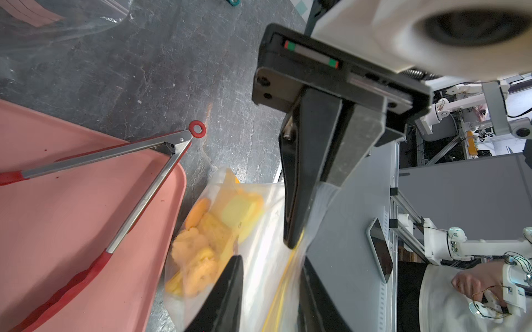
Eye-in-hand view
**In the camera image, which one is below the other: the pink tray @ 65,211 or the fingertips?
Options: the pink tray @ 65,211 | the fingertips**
the fingertips

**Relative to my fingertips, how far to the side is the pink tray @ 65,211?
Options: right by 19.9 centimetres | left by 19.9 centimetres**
left by 19.9 centimetres

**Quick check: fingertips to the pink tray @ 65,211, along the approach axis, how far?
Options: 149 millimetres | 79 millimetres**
79 millimetres

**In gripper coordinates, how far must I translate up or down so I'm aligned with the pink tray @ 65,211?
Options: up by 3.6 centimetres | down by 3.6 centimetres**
down by 3.6 centimetres

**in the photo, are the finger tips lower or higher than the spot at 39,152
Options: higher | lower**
lower

